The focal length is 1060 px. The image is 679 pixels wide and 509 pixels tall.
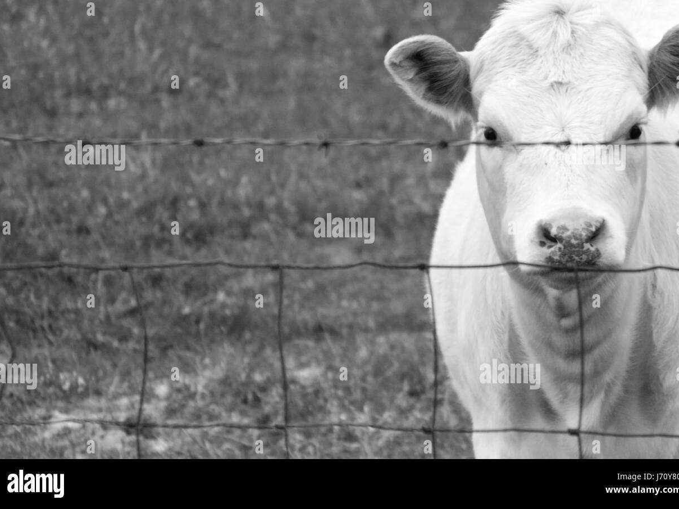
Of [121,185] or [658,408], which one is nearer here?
[658,408]

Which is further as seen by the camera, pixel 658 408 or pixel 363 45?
pixel 363 45

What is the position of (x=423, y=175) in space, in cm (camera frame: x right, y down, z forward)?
(73, -69, 918)

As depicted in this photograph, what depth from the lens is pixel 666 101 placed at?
13.4 feet

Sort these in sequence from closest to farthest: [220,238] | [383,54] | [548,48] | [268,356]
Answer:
1. [548,48]
2. [268,356]
3. [220,238]
4. [383,54]

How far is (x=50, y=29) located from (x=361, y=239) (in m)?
4.30

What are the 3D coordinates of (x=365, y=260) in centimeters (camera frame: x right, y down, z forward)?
(20, 4, 791)

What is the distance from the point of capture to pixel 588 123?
3.60 metres

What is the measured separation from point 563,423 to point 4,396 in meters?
3.44

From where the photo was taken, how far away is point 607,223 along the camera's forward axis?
3.34 m

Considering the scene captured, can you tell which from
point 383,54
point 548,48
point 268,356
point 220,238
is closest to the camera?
point 548,48

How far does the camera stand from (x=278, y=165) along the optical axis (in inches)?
355

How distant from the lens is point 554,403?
13.5 ft

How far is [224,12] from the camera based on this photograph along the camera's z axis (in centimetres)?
1136

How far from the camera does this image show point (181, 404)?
6.13 meters

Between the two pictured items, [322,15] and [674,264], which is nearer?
[674,264]

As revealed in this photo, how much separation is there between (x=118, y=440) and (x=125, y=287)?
1.73m

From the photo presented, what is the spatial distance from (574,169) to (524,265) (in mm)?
357

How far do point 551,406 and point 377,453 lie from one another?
1696 mm

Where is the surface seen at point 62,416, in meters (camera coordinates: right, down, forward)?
(-1.56, 0.91, 5.96)

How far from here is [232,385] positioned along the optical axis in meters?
6.34

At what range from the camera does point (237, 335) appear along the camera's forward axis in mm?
6999

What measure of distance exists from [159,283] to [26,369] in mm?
1297
